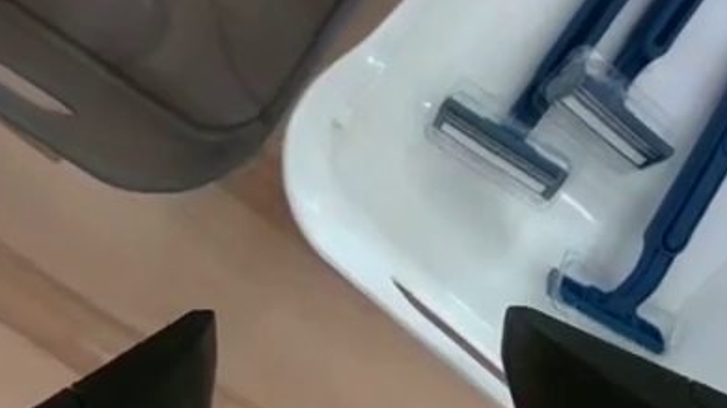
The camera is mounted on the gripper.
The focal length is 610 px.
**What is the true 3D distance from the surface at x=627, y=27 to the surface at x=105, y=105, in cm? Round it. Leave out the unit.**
16

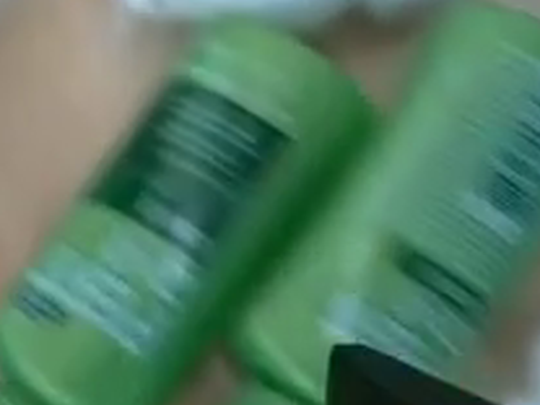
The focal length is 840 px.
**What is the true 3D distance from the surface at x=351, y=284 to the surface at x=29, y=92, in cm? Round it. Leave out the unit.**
8

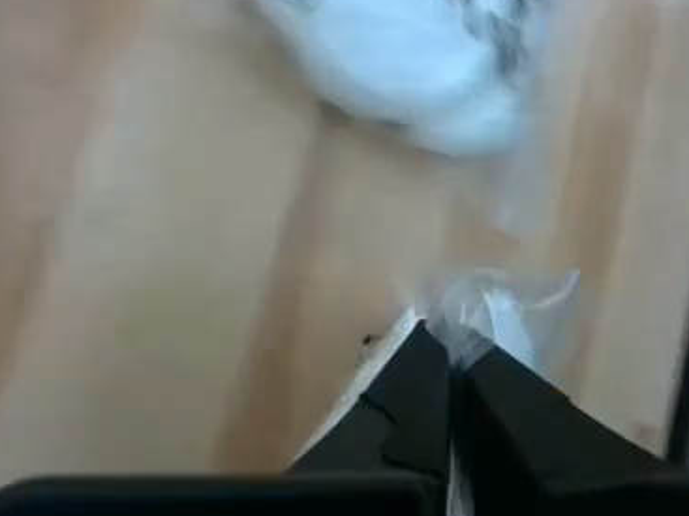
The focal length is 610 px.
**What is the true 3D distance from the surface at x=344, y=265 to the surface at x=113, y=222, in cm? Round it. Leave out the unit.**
5

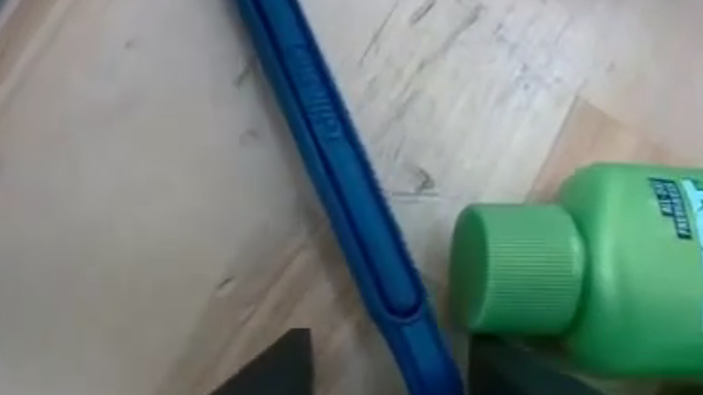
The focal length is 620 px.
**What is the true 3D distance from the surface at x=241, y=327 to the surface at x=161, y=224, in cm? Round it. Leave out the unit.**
2

